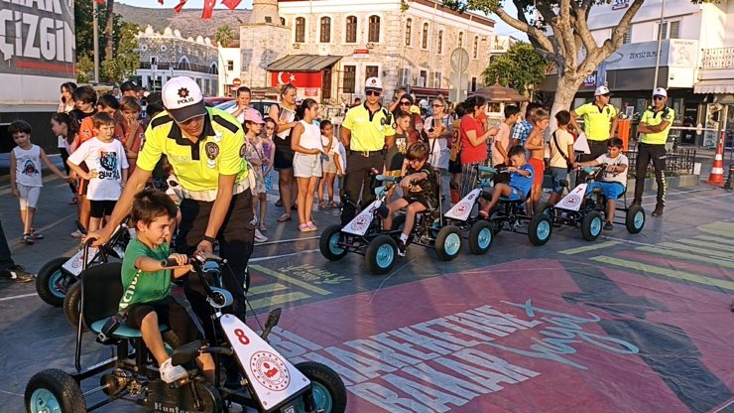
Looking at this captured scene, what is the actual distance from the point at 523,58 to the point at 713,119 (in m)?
14.5

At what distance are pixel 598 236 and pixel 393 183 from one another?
135 inches

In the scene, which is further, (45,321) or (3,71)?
(3,71)

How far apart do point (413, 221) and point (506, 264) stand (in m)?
1.22

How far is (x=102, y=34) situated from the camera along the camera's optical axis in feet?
137

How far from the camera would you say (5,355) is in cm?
483

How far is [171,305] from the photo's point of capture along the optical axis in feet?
12.4

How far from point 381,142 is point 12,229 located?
4.70 m

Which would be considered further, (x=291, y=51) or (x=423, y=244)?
(x=291, y=51)

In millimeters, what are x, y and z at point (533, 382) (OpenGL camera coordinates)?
(1092, -1157, -4648)

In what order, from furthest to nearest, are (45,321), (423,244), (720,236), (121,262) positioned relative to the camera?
(720,236)
(423,244)
(45,321)
(121,262)

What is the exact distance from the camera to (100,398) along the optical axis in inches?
164

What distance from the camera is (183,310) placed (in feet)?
12.4

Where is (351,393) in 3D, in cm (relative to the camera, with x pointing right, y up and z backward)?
(-10, -116, -438)

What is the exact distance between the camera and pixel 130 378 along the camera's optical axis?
369cm

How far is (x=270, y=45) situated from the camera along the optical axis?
52.8 meters

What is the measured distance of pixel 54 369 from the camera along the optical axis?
12.0ft

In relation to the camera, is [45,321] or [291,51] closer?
[45,321]

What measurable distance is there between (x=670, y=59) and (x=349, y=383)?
90.5 ft

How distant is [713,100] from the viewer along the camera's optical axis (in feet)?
96.9

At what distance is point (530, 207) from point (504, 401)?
17.7 feet

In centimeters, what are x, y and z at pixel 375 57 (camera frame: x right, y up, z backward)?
(60, 1067, -5056)

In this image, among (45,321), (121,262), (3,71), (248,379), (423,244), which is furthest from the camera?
(3,71)
